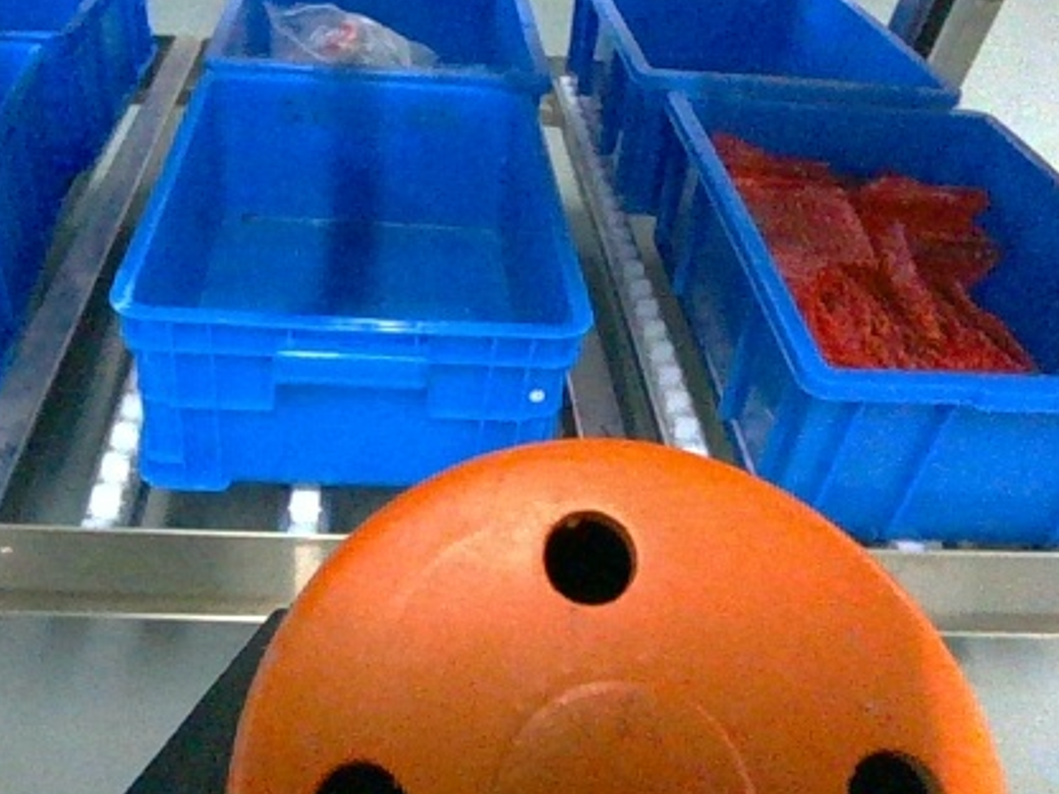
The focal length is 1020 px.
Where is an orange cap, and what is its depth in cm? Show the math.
Pixel: (599, 703)
Opposite edges: (248, 699), (973, 699)
Size in pixels = 973 − 248 = 725 px
True size ≈ 5.0 cm
Depth = focal length × true size ÷ size in pixels = 1020 × 5.0 ÷ 725 = 7.0 cm
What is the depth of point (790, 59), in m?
1.477
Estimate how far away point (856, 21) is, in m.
1.313
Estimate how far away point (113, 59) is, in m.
1.242
